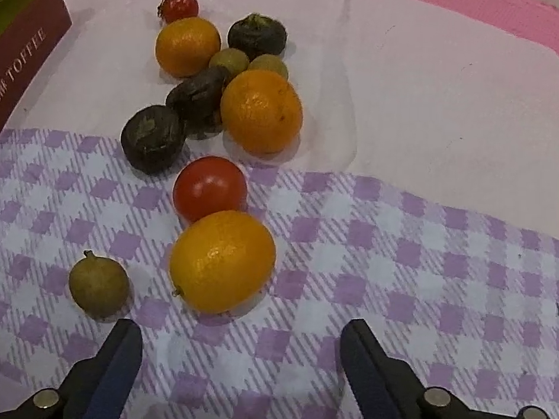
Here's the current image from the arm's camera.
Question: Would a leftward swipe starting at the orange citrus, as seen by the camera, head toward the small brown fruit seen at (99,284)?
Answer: yes

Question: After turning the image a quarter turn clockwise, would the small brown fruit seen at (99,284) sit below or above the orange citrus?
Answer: above

